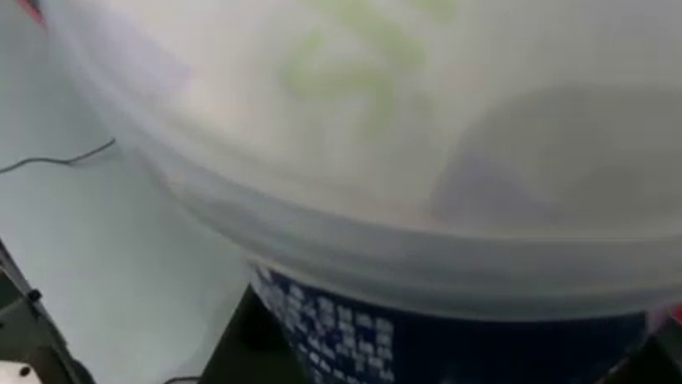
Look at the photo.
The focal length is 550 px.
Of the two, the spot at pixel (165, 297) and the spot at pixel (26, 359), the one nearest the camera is the spot at pixel (26, 359).
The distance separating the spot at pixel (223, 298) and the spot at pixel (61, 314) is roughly 1.3 feet.
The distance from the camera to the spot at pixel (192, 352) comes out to 3.9 feet.
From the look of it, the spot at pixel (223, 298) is 4.1 feet from the camera.
